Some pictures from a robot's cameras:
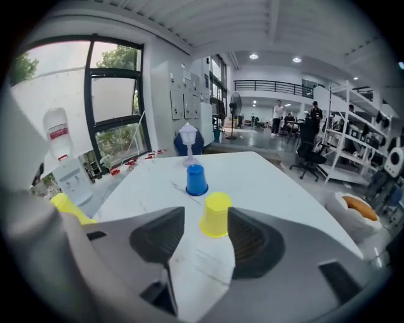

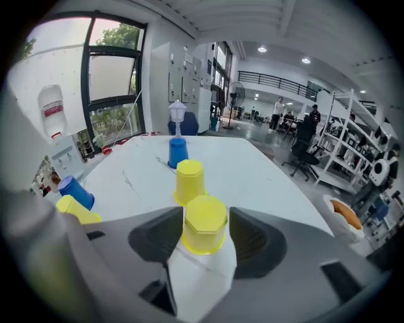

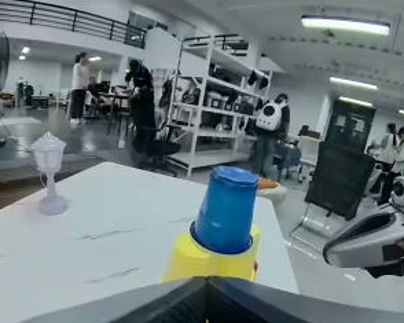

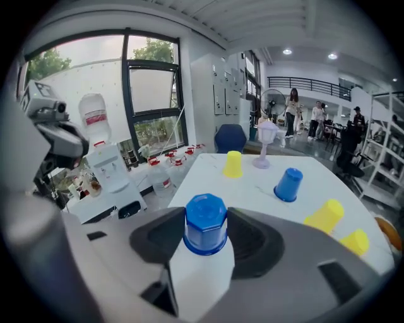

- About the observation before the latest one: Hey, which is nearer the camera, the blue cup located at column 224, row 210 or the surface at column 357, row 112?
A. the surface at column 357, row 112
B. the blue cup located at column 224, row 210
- B
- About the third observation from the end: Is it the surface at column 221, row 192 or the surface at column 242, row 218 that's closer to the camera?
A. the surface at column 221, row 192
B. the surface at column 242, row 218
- B
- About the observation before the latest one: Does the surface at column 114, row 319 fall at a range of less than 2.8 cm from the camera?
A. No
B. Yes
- A
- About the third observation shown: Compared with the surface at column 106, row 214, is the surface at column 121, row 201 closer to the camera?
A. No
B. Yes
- A
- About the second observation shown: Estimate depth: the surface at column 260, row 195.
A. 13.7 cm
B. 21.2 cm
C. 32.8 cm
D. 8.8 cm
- B
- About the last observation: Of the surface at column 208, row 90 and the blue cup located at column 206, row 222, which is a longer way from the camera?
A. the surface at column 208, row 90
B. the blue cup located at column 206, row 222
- A
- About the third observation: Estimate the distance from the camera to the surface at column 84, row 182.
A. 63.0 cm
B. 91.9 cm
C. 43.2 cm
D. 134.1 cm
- A
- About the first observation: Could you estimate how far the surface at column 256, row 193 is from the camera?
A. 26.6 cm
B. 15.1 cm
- A
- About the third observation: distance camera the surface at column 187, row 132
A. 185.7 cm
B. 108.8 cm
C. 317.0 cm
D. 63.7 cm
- C
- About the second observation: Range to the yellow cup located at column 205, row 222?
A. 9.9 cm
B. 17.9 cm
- A
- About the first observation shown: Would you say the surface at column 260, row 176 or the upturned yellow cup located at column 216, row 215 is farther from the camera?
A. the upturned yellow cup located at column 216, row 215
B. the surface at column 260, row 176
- B
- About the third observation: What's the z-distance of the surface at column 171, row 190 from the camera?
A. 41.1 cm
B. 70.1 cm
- B
